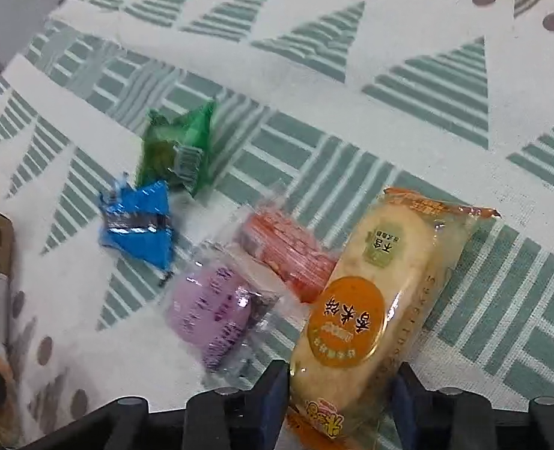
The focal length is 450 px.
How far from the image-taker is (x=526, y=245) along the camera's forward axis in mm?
160

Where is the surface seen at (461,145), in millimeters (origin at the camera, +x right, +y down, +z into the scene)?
(83, -37, 190)

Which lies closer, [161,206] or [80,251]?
[161,206]

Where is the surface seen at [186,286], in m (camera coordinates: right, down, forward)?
(-0.040, 0.026, 0.192)

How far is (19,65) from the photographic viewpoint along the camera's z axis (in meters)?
0.393

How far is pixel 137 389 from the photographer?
0.198 meters

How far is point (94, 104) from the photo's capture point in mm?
310

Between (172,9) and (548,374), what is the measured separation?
35.0cm

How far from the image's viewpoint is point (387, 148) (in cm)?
20.3

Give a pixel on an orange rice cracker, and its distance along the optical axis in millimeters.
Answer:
[371, 312], 125 millimeters

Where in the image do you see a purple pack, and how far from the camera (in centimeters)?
[214,318], 17.9 centimeters

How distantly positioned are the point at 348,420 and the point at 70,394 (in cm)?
16.5

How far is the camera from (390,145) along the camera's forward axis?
0.204 m

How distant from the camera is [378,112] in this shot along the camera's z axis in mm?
214

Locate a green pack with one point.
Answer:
[178, 150]

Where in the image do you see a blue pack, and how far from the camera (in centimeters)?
(139, 225), 21.9 centimeters

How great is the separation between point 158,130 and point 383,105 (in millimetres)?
118

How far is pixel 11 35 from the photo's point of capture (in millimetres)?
1103

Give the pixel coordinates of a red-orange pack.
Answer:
[286,252]

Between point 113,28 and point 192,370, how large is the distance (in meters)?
0.300

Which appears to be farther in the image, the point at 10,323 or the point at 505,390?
the point at 10,323

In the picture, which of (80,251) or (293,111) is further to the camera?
(80,251)
